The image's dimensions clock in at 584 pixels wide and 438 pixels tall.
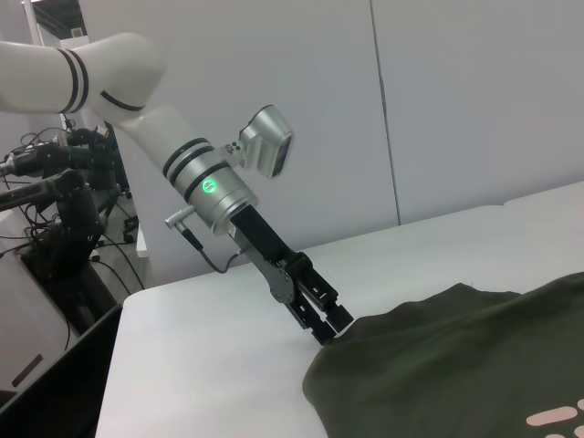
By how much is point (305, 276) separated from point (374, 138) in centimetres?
41.4

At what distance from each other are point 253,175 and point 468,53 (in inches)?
14.90

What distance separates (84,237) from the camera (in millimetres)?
1442

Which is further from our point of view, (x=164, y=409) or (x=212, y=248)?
(x=212, y=248)

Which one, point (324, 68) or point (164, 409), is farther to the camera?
point (324, 68)

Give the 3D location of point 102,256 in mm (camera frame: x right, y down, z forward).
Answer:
(-657, 120, 1875)

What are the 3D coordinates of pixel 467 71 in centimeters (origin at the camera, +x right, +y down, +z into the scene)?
(26.2, -23.1, 85.9)

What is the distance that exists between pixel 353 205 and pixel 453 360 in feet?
1.418

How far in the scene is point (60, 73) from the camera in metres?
0.449

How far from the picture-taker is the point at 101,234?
1467mm

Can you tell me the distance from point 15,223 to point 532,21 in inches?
57.33

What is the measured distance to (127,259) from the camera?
187.6 cm

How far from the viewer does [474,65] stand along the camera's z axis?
858 millimetres

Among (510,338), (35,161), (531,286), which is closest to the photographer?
(510,338)

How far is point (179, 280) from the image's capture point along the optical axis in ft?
2.767

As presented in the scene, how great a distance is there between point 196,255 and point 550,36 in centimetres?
64.5

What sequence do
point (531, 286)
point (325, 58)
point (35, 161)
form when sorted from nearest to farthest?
1. point (531, 286)
2. point (325, 58)
3. point (35, 161)

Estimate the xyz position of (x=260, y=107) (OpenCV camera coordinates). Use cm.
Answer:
(-5.4, -16.7, 80.9)

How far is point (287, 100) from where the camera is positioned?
813mm

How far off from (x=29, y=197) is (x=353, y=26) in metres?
0.990

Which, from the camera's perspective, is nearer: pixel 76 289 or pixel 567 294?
pixel 567 294

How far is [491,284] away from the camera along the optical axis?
0.618 metres

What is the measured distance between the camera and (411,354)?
49.2cm
